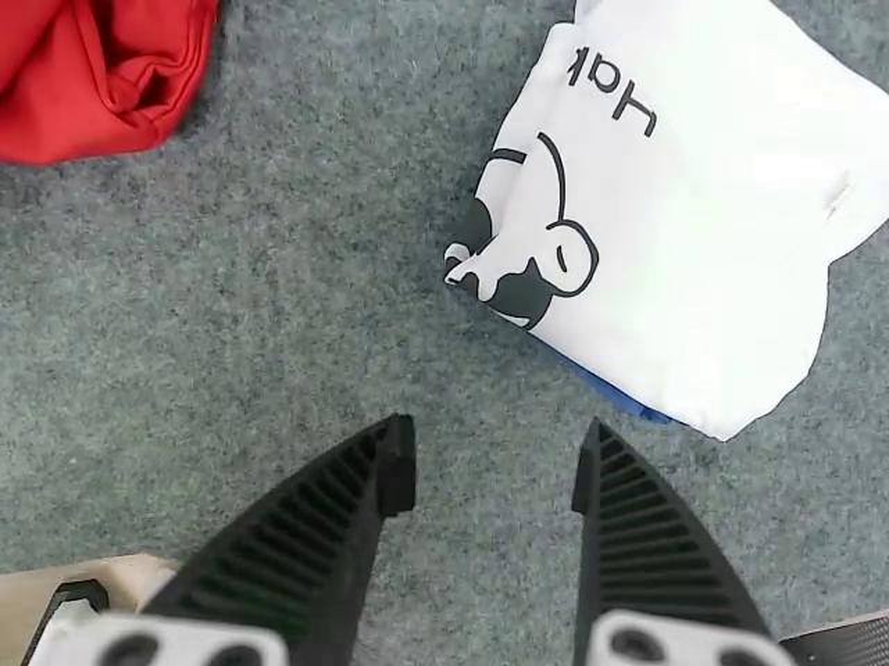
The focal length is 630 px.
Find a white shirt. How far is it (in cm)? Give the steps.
Position in the image: (695, 236)
Edges: (510, 108), (829, 275)
Size in pixels = √((829 - 510)² + (275 - 108)²) = 360 px
Physical size ≈ 14.0 cm
Depth = focal length × physical size / size in pixels = 630 × 14.0 / 360 = 24.5 cm
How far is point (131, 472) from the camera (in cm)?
24.9
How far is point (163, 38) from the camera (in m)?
0.22
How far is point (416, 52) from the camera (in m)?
0.25
